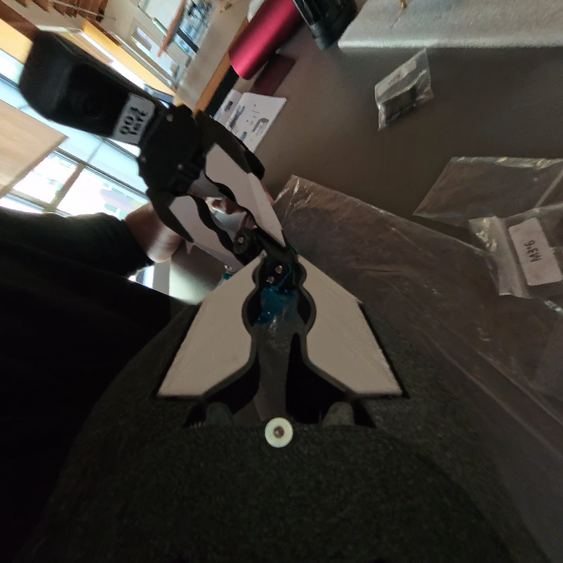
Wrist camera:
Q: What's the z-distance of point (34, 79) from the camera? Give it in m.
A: around 0.132 meters
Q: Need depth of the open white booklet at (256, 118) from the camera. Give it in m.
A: around 0.399 meters
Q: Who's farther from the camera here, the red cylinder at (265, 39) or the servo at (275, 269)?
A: the red cylinder
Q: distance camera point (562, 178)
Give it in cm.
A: around 10.5 centimeters
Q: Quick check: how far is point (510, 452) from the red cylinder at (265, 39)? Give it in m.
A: around 0.589 meters
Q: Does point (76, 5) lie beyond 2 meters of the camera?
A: yep
